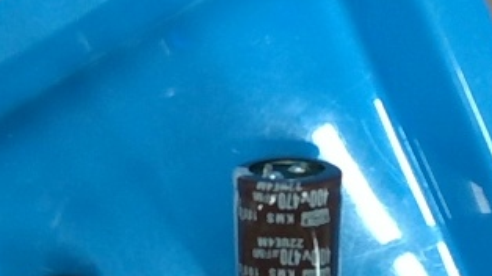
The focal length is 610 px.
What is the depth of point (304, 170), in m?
0.16
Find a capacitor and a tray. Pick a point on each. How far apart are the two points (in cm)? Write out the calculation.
Capacitor: pixel (289, 196), depth ≈ 15.4 cm
Tray: pixel (289, 7), depth ≈ 16.9 cm
Gap in the image plane ≈ 5.3 cm
Depth gap = 16.9 − 15.4 = 1.5 cm
Total distance = √(gap in the image plane² + depth gap²) = √(5.3² + 1.5²) = 5.5 cm
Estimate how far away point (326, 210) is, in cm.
15.7
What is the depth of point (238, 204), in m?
0.16
